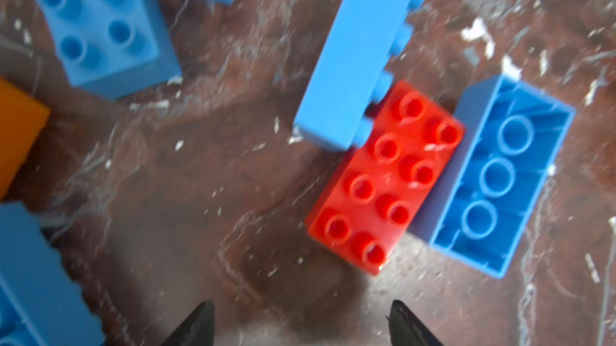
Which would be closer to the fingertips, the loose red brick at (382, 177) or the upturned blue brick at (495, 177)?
the loose red brick

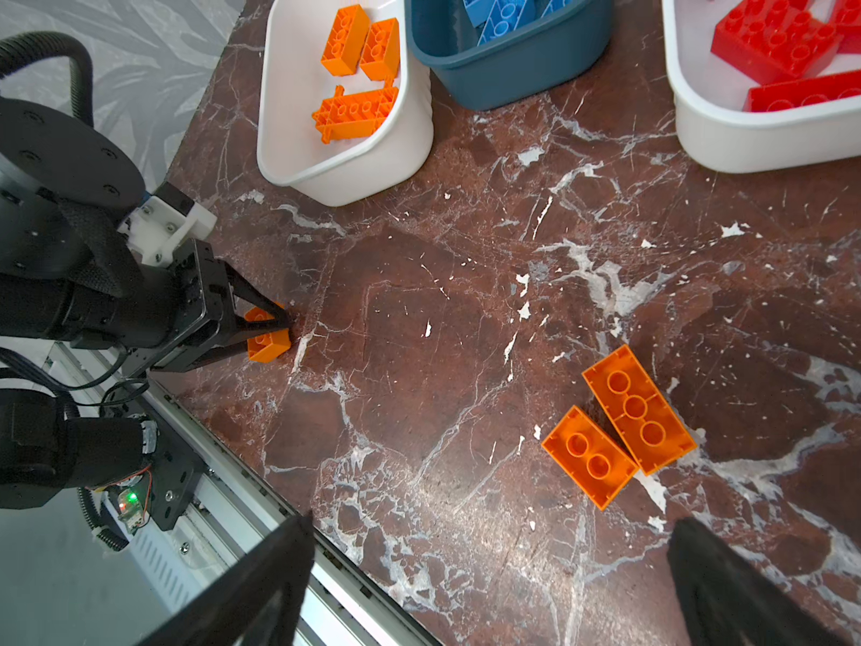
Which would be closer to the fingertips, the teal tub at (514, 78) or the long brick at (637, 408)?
the long brick

